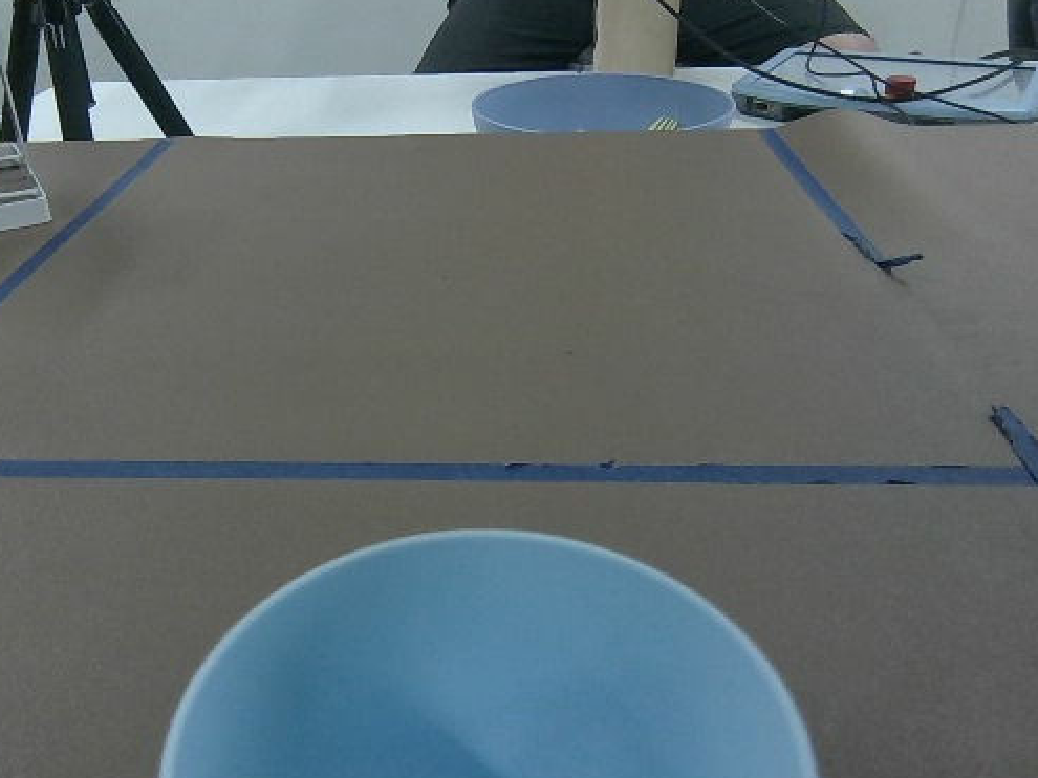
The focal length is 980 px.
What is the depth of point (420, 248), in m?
0.483
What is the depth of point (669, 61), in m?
1.169
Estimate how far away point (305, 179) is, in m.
0.582
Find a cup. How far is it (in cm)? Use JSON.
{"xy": [481, 739], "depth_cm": 16.2}
